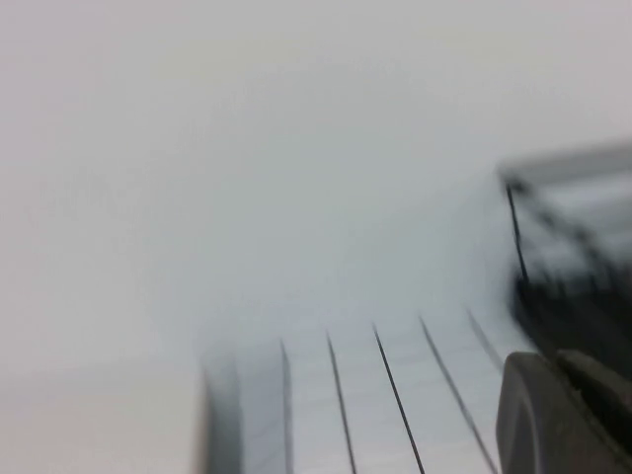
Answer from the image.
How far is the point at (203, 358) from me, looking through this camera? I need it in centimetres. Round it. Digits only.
62

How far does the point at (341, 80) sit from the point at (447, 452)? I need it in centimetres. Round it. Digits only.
32

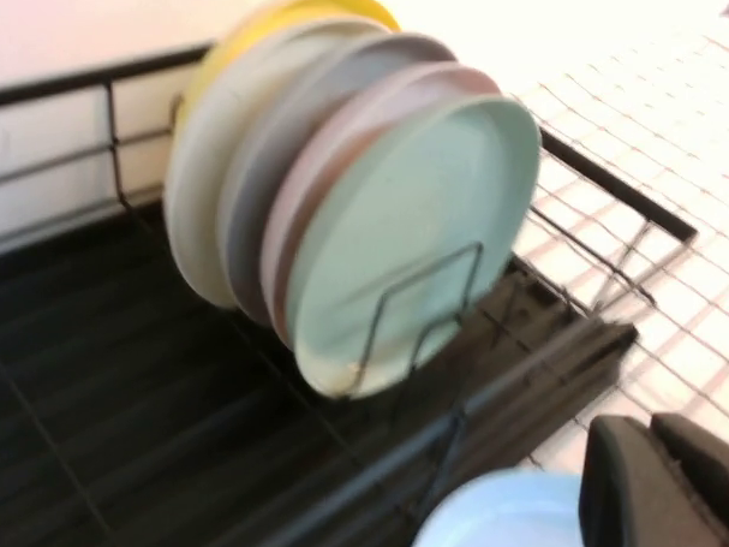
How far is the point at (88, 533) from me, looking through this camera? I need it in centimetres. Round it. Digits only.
39

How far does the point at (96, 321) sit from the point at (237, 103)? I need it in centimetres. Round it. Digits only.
20

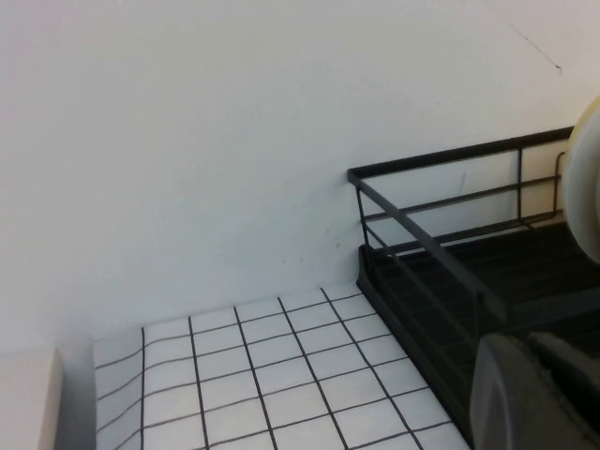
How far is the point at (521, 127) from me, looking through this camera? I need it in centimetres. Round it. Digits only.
66

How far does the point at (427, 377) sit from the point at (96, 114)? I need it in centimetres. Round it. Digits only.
39

